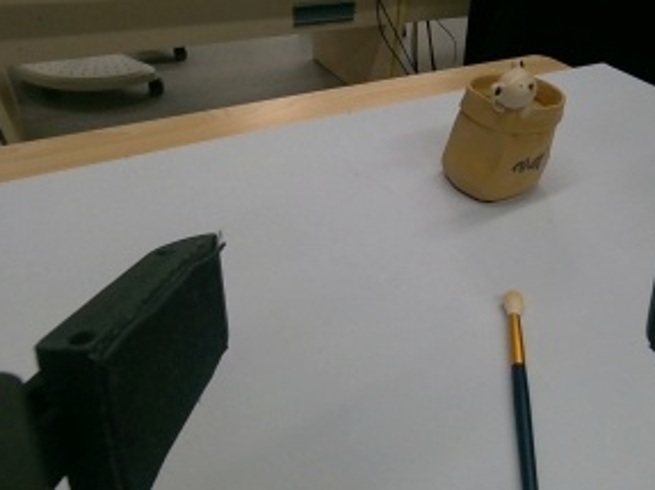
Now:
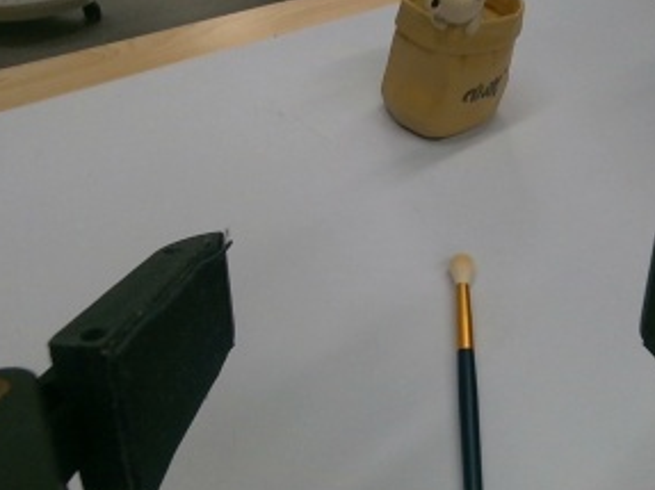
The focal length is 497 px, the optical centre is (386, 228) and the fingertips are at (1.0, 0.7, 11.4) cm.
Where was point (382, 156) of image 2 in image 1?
[441, 212]
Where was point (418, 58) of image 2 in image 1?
[478, 134]
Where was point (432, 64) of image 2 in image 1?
[489, 140]
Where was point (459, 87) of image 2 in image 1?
[510, 159]
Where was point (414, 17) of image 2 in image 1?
[477, 101]
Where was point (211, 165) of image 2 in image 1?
[298, 209]
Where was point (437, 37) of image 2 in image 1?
[495, 118]
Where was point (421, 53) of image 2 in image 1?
[480, 130]
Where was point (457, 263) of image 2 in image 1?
[509, 297]
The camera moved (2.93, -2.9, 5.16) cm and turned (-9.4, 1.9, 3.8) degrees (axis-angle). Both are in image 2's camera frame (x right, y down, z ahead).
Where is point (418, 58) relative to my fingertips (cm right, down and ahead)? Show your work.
In image 1: (478, 134)
Lens distortion: small
Corrected for the turn = (478, 134) rotated by (9.4, -1.9, -3.8) degrees = (455, 41)
Shift in x = 455 - 418 = 37 px
Pixels from centre = 455 - 386 = 69 px
Depth = (focal length * move right - pixels from centre * move ahead) / shift = (497 * 2.93 - 69 * 5.16) / 37 = (1456.21 - 356.04) / 37 = 1100.17 / 37 = 29.7 cm
Right of the camera = (x - centre x) * depth / focal length = (418 - 386) * 29.7 / 497 = 1.9 cm
Down from the camera = (y - centre y) * depth / focal length = (58 - 228) * 29.7 / 497 = -10.2 cm
From the fingertips = (right, down, depth) - fingertips = (1.9, -10.2, 29.7) - (1.0, 0.7, 11.4) = (0.9, -10.9, 18.3) cm
Between the fingers? no
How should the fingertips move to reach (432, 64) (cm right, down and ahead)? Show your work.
In image 1: (489, 140)
Lens distortion: small
Corrected for the turn = (489, 140) rotated by (9.4, -1.9, -3.8) degrees = (467, 47)
Shift in x = 467 - 432 = 35 px
Pixels from centre = 467 - 386 = 81 px
Depth = (focal length * move right - pixels from centre * move ahead) / shift = (497 * 2.93 - 81 * 5.16) / 35 = (1456.21 - 417.96) / 35 = 1038.25 / 35 = 29.7 cm
Right of the camera = (x - centre x) * depth / focal length = (432 - 386) * 29.7 / 497 = 2.7 cm
Down from the camera = (y - centre y) * depth / focal length = (64 - 228) * 29.7 / 497 = -9.8 cm
From the fingertips = (right, down, depth) - fingertips = (2.7, -9.8, 29.7) - (1.0, 0.7, 11.4) = (1.7, -10.5, 18.3) cm
Between the fingers? no
